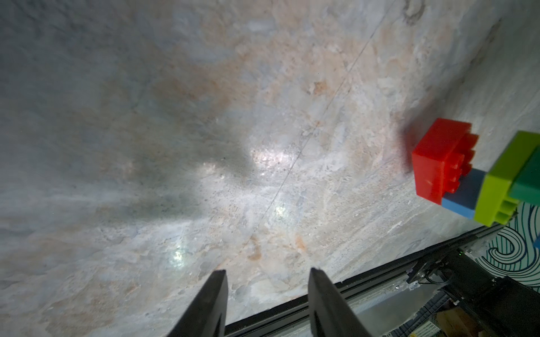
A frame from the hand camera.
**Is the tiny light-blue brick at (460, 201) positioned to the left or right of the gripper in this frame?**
right

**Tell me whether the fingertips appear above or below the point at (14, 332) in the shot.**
above

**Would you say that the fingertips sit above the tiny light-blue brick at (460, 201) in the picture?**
no

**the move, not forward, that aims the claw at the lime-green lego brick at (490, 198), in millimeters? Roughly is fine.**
155mm right and 14mm up

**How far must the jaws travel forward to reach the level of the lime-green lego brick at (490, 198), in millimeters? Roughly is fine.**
about 46mm

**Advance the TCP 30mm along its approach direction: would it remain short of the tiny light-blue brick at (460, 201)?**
yes

